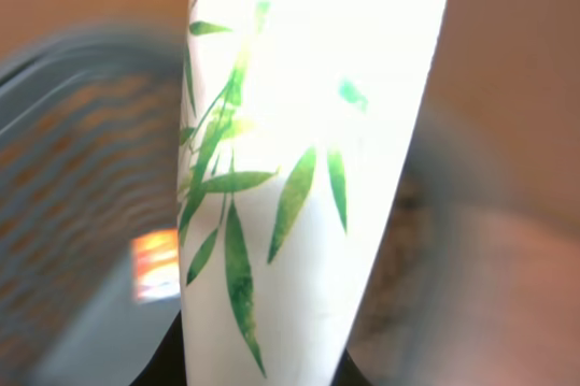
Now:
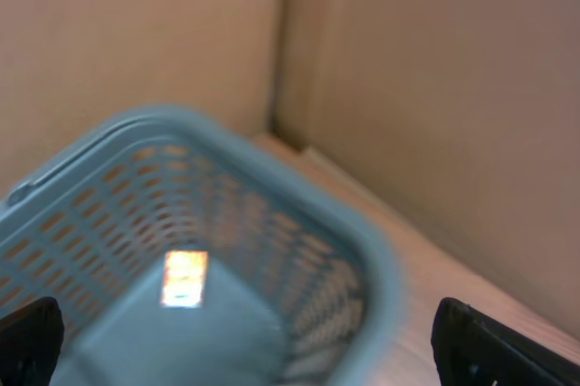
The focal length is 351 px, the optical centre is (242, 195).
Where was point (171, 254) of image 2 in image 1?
[142, 238]
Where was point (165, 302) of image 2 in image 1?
[143, 296]
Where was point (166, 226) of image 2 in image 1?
[131, 202]
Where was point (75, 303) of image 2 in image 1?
[27, 313]
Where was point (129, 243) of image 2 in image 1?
[86, 226]
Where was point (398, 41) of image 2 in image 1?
out of view
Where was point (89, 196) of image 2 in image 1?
[18, 155]
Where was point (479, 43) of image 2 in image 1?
out of view
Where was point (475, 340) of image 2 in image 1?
on the gripper
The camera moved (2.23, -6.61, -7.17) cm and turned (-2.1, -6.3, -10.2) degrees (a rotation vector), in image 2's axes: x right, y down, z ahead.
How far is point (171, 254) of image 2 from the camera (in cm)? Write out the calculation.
Match in image 1: (142, 238)
Lens distortion: small
Corrected for the turn = (142, 238) rotated by (2.1, 6.3, 10.2) degrees = (178, 210)
Disparity in y = 210 - 254 = -44 px
Pixels from centre = 210 - 195 = 15 px
Depth = (focal length × move down - pixels from centre × move ahead) / disparity = (351 × (-6.61) - 15 × (-7.17)) / (-44) = (-2320.11 - (-107.55)) / (-44) = -2212.56 / (-44) = 50.3 cm
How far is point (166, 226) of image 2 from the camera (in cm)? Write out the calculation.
Match in image 1: (131, 202)
Lens distortion: small
Corrected for the turn = (131, 202) rotated by (2.1, 6.3, 10.2) degrees = (174, 173)
Disparity in y = 173 - 226 = -53 px
Pixels from centre = 173 - 195 = -22 px
Depth = (focal length × move down - pixels from centre × move ahead) / disparity = (351 × (-6.61) - (-22) × (-7.17)) / (-53) = (-2320.11 - 157.74) / (-53) = -2477.85 / (-53) = 46.8 cm
